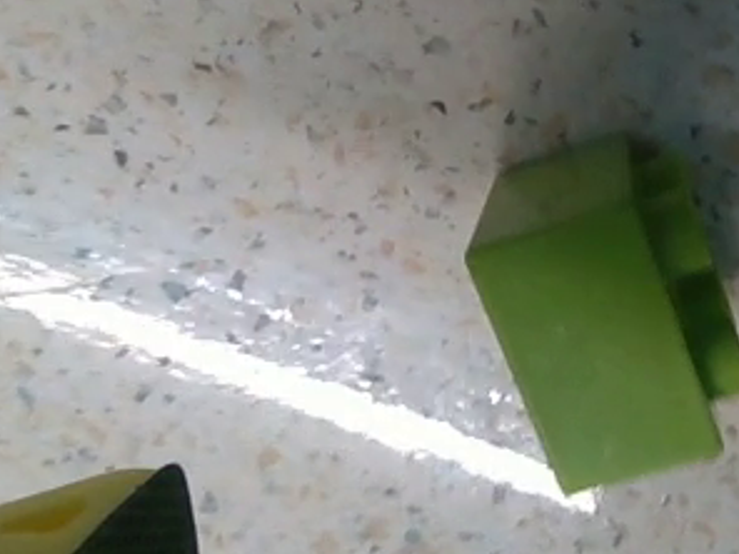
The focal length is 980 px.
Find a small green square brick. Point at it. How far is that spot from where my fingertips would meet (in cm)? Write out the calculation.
Where the fingertips would meet: pixel (522, 517), depth ≈ 9.3 cm
Small green square brick: pixel (590, 263), depth ≈ 10.3 cm
Ahead = object depth − fingertip depth = 10.3 − 9.3 = 1.0 cm
Right of the fingertips ≈ 0.7 cm
Down from the fingertips ≈ -2.3 cm
Straight-line distance = √(ahead² + right² + down²) = √(1.0² + 0.7² + (-2.3)²) = 2.6 cm
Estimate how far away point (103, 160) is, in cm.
14.0
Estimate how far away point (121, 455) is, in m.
0.15
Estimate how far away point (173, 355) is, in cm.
14.7
